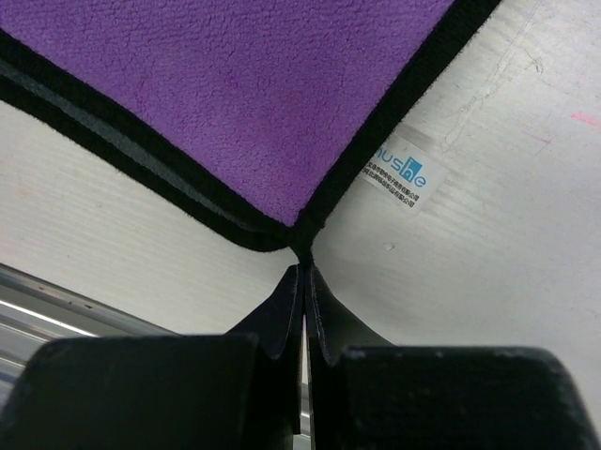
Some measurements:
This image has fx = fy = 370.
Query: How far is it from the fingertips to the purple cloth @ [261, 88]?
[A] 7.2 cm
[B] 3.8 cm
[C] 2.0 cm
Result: A
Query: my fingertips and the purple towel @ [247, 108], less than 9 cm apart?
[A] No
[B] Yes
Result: B
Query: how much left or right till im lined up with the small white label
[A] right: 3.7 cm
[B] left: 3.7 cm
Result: A
